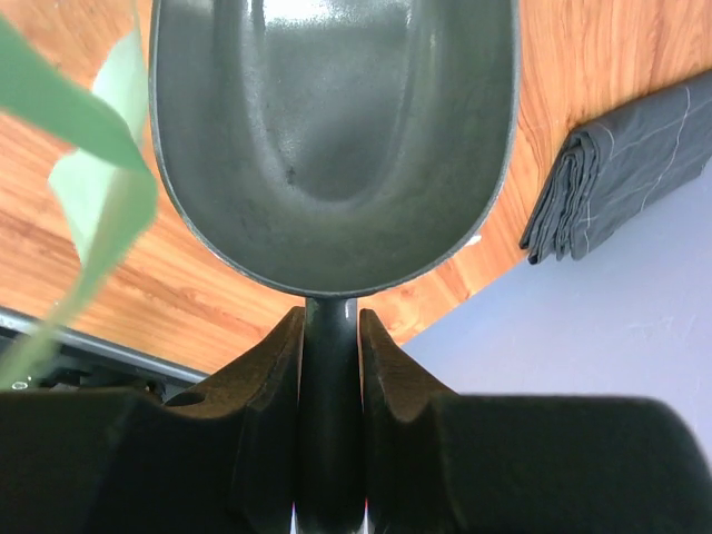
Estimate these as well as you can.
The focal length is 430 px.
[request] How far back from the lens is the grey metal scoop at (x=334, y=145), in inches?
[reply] 5.8
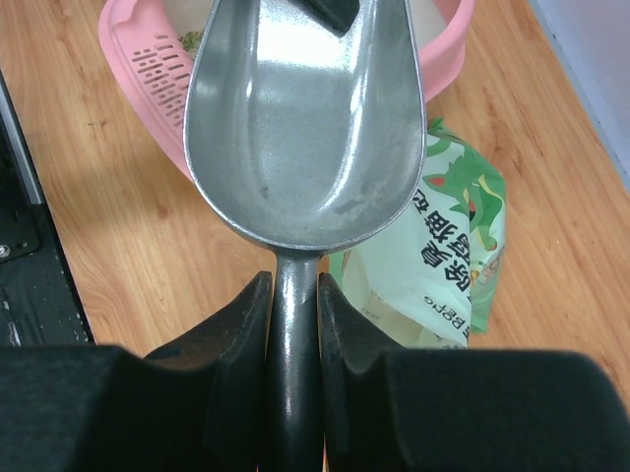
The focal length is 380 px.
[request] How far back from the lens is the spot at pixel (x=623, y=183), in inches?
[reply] 20.9
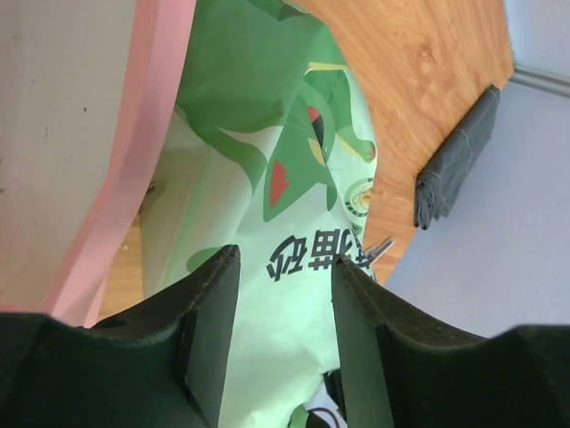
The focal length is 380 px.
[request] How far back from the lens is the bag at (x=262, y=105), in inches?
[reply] 7.3
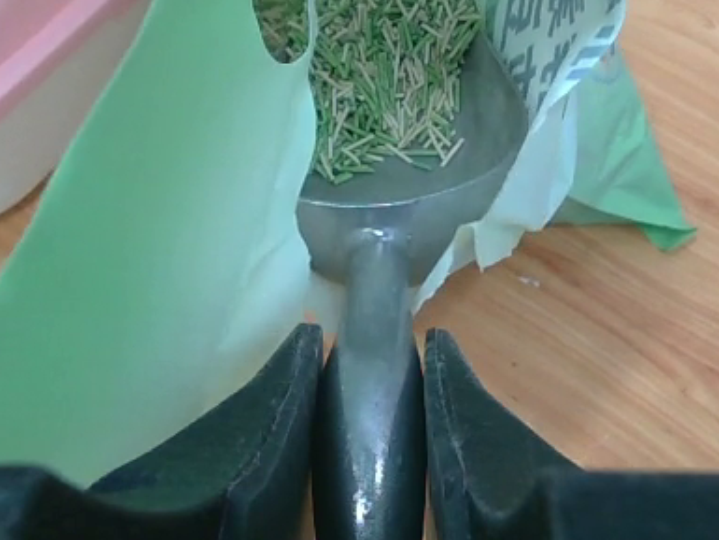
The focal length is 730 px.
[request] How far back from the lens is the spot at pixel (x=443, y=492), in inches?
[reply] 3.4
